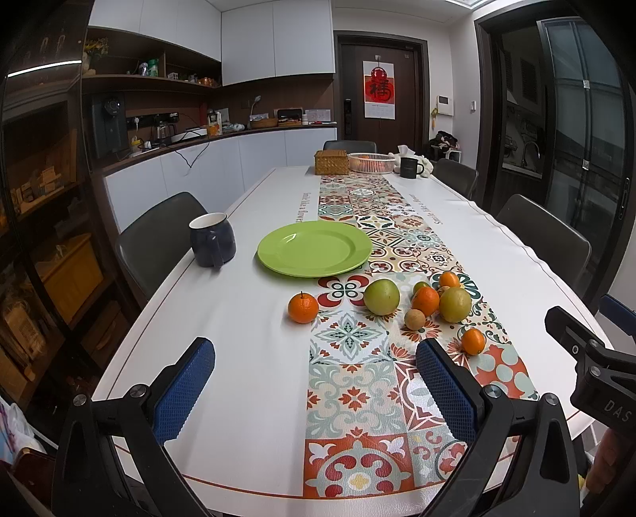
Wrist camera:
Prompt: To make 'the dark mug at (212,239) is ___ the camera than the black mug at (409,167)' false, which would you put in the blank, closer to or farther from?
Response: farther from

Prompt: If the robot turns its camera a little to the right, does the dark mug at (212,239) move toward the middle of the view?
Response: no

